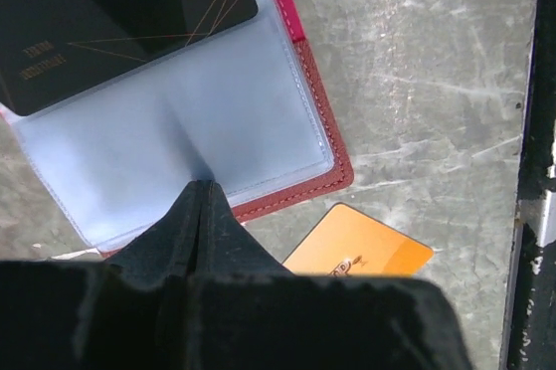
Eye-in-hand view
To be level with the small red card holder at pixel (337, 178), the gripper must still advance 0.5 in.
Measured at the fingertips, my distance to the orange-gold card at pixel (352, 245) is 2.9 in.
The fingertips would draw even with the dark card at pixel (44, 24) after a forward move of 0.7 in.
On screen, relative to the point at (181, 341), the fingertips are higher.
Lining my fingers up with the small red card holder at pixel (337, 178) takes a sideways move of 1.9 in right.
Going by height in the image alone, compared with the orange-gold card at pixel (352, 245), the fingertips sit higher.
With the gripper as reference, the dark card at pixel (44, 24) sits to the left.
